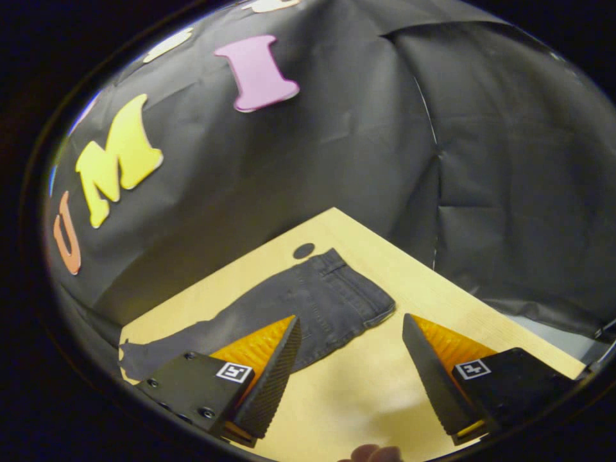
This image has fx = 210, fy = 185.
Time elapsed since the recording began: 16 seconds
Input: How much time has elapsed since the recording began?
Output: 16 seconds
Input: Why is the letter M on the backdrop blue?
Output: The letter M is not blue; it is yellow.
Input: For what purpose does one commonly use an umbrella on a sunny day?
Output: An umbrella may be used on a sunny day to provide shade.
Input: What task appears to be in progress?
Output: Handling or folding a garment
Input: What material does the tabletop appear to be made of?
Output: Pale wood or wood laminate
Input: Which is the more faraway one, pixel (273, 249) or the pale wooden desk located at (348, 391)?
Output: It's pixel (273, 249).
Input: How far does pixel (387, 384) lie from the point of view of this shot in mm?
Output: About 138 mm.
